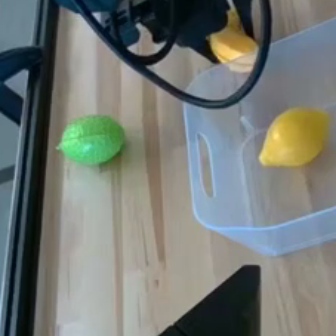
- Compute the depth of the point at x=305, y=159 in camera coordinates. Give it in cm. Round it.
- 37 cm.
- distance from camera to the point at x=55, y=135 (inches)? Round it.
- 23 in.
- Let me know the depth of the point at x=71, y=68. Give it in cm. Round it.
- 61 cm.
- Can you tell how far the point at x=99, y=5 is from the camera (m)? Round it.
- 0.36 m.
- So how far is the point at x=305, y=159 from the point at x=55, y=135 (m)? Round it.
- 0.30 m.
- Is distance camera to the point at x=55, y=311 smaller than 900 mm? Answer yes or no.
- Yes.
